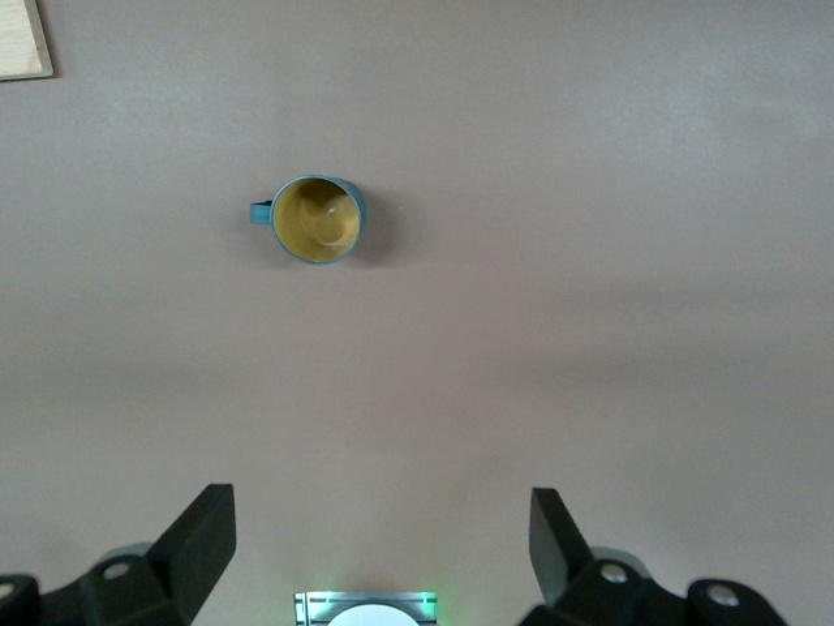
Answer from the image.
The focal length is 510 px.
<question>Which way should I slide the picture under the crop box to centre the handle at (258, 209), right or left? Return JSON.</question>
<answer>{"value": "right"}</answer>
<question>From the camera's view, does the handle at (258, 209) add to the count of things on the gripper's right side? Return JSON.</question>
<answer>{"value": "no"}</answer>
